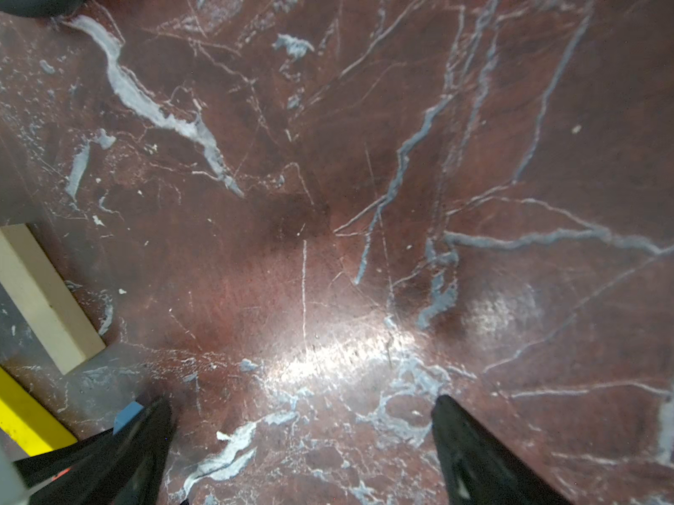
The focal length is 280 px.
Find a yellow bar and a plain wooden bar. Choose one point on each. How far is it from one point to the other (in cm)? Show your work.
Yellow bar: at (1, 398), depth ≈ 21.7 cm
Plain wooden bar: at (24, 270), depth ≈ 17.0 cm
Offset across the image ≈ 11.4 cm
Depth offset = 21.7 − 17.0 = 4.7 cm
Straight-line distance = √(offset across the image² + depth offset²) = √(11.4² + 4.7²) = 12.3 cm
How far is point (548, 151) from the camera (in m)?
0.094
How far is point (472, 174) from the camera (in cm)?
10.2
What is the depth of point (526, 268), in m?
0.103
